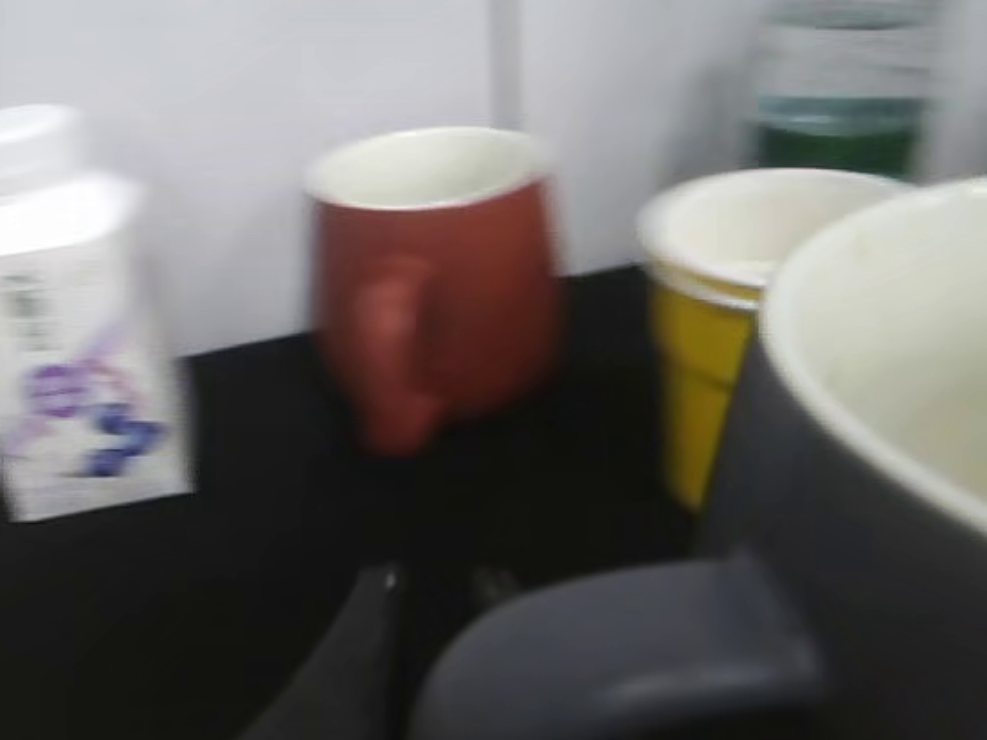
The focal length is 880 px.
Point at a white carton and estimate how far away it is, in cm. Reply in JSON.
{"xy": [49, 323], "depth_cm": 25.1}
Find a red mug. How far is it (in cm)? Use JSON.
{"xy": [434, 279], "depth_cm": 26.2}
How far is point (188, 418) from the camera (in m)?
0.322
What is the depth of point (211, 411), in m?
0.324
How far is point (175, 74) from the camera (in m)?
0.307
